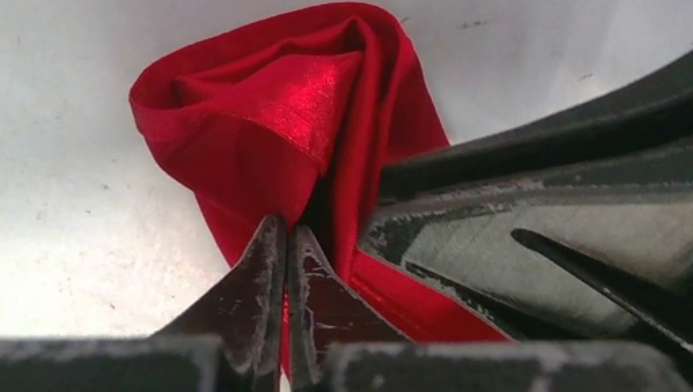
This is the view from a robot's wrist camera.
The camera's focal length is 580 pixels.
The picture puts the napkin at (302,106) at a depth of 0.14 m.
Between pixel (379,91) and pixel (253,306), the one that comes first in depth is pixel (253,306).
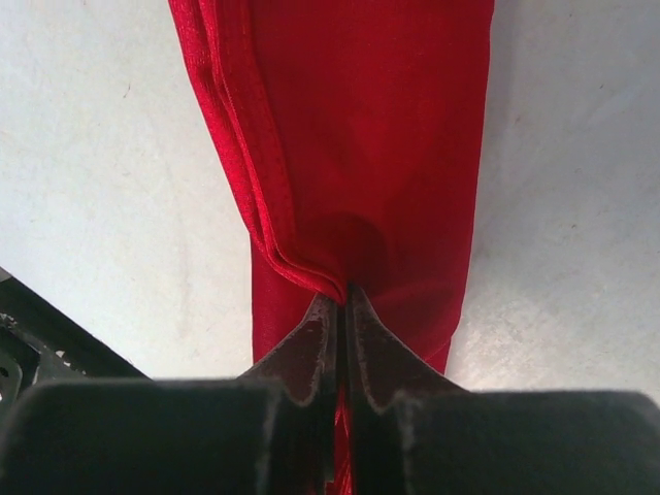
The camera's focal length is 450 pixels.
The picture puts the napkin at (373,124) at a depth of 0.13 m.
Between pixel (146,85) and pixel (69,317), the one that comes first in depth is pixel (146,85).
